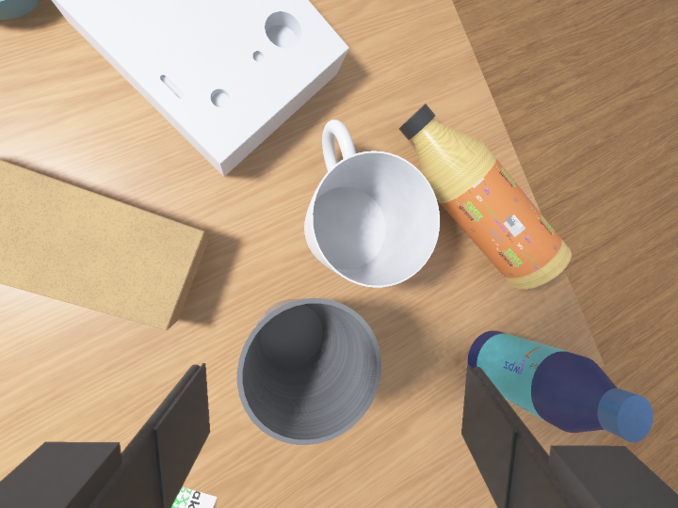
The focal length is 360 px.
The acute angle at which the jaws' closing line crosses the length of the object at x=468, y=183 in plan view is 44°.
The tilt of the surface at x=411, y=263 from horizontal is 86°.
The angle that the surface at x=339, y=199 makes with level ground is 0°.
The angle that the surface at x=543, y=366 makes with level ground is 90°.
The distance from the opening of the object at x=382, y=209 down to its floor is 8 cm.
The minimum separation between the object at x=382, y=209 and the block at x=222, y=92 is 3 cm.
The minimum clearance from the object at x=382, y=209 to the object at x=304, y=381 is 2 cm.
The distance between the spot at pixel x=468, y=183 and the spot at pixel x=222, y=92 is 20 cm.
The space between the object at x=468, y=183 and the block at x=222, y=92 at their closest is 7 cm.
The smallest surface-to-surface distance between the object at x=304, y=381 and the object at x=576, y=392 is 13 cm.
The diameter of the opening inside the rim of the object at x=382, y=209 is 9 cm.
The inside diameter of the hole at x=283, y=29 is 3 cm.
